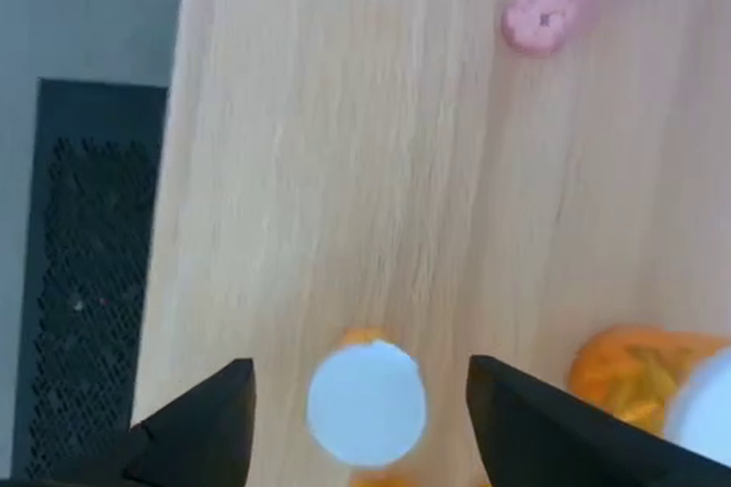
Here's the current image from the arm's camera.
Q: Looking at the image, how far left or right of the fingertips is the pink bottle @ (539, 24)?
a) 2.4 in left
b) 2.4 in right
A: b
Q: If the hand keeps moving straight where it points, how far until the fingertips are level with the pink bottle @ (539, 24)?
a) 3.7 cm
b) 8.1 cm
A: b
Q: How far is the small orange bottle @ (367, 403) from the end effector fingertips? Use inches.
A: 0.2 in.
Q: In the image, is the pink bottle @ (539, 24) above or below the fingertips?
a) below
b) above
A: b
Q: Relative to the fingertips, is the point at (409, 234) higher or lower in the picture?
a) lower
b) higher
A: b
